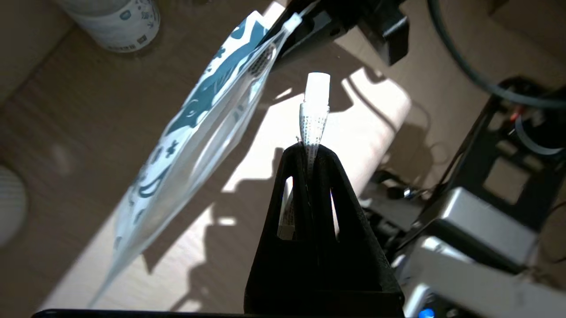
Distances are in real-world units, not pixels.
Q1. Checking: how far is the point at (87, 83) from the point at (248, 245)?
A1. About 9.5 inches

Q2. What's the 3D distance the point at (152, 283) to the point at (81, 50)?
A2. About 10.2 inches

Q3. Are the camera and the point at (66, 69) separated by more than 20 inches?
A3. No

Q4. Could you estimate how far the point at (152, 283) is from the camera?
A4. About 11.2 inches

